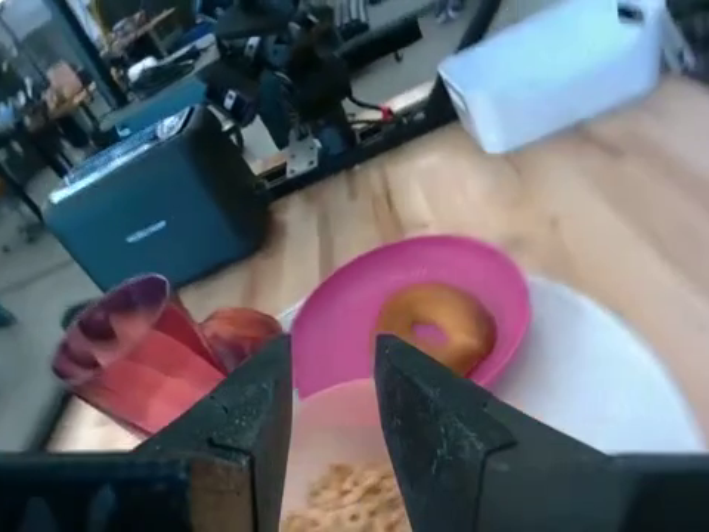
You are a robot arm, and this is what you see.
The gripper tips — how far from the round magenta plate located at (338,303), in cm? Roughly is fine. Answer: 34 centimeters, roughly.
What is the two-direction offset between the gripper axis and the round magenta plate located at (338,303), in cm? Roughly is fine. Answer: Move the gripper 3 centimeters right and 13 centimeters down.
